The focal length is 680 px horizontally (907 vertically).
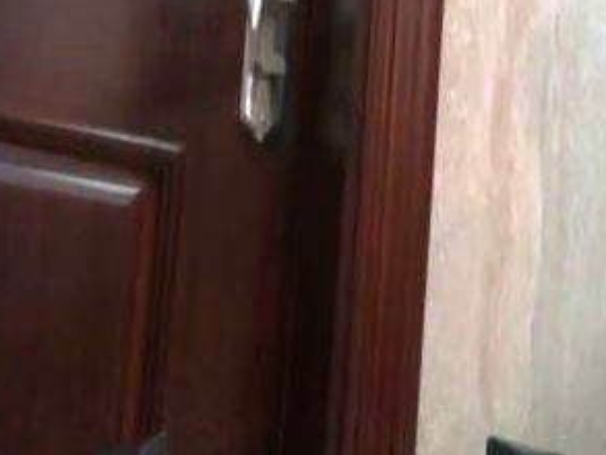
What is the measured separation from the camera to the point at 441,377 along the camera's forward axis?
0.60 m

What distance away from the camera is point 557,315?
65.8 cm

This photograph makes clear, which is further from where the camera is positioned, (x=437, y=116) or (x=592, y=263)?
(x=592, y=263)

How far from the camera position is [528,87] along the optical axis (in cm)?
65.9

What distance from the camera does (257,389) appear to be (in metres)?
0.65

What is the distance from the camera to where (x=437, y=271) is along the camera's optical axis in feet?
2.00

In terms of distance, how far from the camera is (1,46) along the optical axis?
1.887 ft

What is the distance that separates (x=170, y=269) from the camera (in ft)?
2.04

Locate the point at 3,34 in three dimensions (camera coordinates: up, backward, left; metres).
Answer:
(0.125, -0.576, 0.259)

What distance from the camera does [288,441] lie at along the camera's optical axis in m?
0.62

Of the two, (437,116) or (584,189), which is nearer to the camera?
(437,116)

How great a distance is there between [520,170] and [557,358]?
14.3 cm

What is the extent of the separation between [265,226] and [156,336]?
131 mm

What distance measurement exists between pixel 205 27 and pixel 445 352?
321 millimetres

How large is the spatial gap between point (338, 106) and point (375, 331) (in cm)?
16.2

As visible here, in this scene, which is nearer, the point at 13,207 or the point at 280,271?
the point at 13,207

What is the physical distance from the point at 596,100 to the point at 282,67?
32.6 cm

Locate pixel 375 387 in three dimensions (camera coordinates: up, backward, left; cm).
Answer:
(-10.1, -56.2, -6.2)

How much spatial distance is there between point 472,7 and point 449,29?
33mm

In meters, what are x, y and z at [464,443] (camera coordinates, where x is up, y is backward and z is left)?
(-0.148, -0.609, -0.149)

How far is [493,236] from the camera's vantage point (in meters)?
0.63
